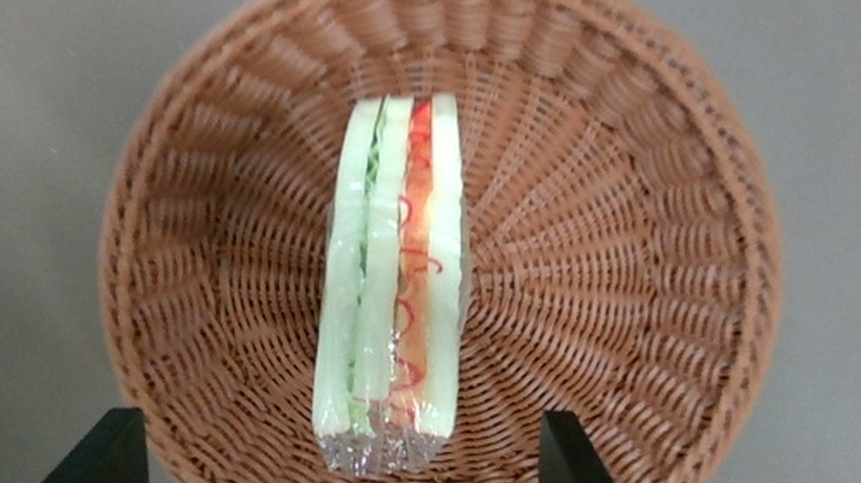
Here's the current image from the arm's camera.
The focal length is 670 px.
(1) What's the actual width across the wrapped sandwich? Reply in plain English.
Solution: The wrapped sandwich: about 5.2 cm.
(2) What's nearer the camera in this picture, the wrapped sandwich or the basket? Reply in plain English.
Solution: Should be the wrapped sandwich.
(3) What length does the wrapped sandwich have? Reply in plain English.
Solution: About 15.1 cm.
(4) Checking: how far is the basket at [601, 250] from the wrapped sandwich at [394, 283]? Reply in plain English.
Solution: I'd say 12.8 cm.
